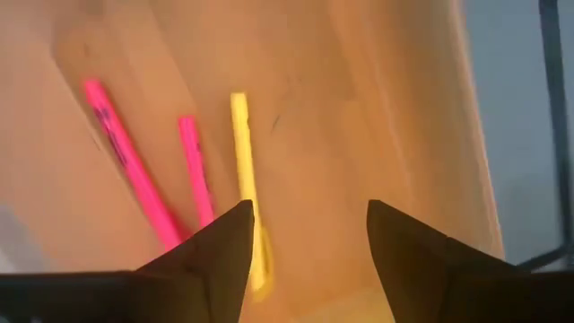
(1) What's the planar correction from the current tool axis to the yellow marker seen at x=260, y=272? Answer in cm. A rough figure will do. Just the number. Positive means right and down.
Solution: [-3, 8]
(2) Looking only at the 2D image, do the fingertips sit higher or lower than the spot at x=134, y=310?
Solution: higher
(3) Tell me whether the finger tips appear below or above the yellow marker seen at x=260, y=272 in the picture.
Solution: above
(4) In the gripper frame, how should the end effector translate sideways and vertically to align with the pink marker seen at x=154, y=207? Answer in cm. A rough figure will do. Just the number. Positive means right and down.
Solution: [-9, 3]
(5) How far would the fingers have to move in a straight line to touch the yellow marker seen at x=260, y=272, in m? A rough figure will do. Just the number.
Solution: 0.10
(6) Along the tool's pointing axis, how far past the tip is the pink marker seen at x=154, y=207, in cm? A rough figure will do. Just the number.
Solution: 6
